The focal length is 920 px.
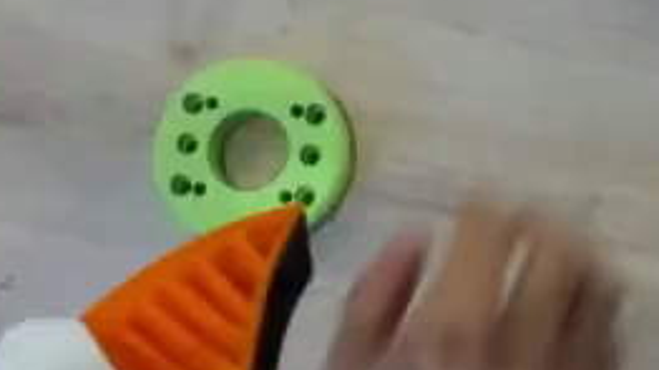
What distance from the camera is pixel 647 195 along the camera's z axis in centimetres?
44.4

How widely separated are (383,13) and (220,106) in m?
0.093

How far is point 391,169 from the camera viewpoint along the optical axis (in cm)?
46.2

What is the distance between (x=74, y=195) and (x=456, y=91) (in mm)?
195

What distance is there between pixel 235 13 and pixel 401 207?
127mm

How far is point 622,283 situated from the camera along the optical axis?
0.445 meters

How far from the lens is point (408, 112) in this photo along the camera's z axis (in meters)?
0.462

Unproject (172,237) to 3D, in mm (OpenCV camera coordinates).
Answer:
(-75, 26, 475)

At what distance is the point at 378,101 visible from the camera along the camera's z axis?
464 millimetres

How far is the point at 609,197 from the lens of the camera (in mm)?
447

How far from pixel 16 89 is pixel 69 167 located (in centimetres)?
4.7

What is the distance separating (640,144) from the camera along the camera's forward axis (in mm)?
446

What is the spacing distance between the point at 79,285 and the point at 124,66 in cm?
11.0

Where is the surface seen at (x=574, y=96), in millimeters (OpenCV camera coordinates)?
(123, -45, 451)

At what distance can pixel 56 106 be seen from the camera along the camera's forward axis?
0.486m

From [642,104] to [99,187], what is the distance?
273 mm

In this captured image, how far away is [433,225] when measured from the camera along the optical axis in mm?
459

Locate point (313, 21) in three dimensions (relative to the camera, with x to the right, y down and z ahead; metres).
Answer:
(-0.007, -0.082, 0.470)
